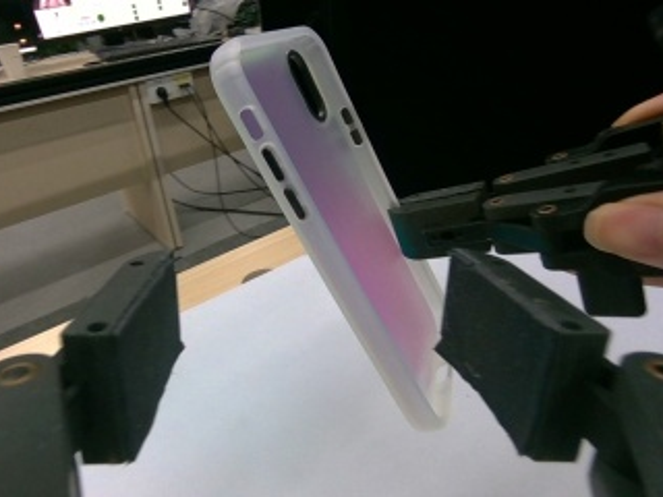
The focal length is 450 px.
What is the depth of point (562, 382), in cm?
6.7
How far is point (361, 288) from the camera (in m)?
0.143
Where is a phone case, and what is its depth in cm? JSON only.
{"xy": [282, 96], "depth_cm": 14.9}
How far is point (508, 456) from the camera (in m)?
0.283
